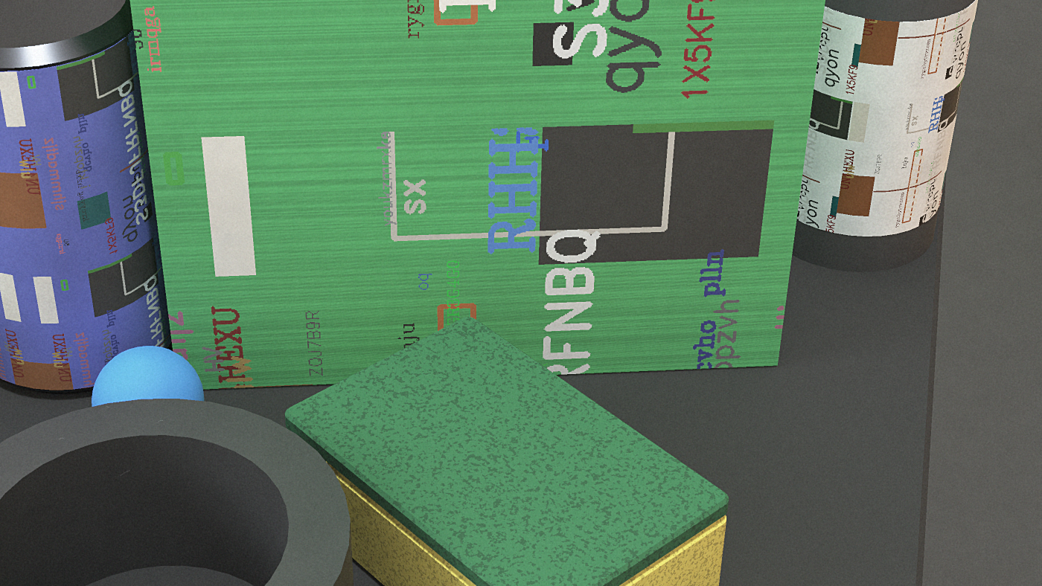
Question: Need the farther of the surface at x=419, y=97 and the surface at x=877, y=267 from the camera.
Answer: the surface at x=877, y=267

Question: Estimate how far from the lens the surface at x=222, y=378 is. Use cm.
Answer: 56.1 cm

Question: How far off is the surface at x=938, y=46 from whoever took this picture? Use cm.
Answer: 57.4 cm

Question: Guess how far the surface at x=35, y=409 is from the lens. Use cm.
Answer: 55.5 cm

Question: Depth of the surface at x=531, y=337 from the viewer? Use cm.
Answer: 56.2 cm

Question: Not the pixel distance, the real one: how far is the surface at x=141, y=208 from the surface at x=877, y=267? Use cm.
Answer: 25.2 cm

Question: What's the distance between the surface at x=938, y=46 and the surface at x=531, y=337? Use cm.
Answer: 16.1 cm

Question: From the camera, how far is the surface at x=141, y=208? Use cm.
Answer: 53.7 cm

